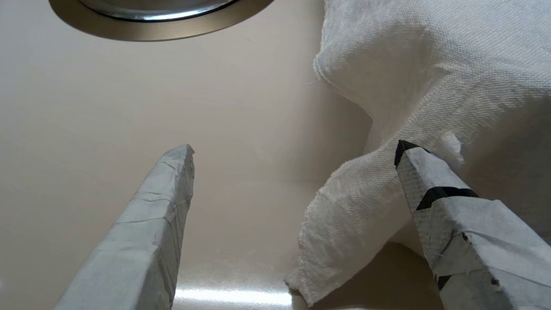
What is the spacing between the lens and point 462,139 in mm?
114

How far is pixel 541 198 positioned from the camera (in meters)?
0.128

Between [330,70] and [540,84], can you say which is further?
[330,70]

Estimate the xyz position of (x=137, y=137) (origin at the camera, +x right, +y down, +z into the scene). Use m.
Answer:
(-0.099, -0.012, 0.242)

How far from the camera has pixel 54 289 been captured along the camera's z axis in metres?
0.182

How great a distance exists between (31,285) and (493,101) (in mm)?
234

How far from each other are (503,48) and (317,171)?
5.24 inches

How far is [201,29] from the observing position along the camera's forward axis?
31.7cm

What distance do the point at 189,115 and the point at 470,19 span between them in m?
0.189

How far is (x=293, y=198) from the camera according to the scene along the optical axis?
215 mm

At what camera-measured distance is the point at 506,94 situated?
0.105 m

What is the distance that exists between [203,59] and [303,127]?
0.366 ft

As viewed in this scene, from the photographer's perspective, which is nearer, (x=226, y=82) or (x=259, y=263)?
(x=259, y=263)

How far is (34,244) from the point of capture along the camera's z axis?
0.195 metres

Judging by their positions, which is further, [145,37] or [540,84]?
[145,37]

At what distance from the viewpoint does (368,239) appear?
0.147m

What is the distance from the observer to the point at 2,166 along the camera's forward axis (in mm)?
226

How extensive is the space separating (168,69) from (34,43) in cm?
13.5

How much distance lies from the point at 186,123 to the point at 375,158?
0.156 m

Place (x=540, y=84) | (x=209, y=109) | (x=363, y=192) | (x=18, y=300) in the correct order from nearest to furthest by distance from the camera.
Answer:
(x=540, y=84), (x=363, y=192), (x=18, y=300), (x=209, y=109)

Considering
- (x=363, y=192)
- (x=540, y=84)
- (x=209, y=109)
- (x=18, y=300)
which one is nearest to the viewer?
(x=540, y=84)

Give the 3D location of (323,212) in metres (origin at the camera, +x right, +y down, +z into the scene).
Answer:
(0.021, 0.026, 0.150)

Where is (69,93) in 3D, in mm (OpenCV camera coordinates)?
(-164, -49, 267)
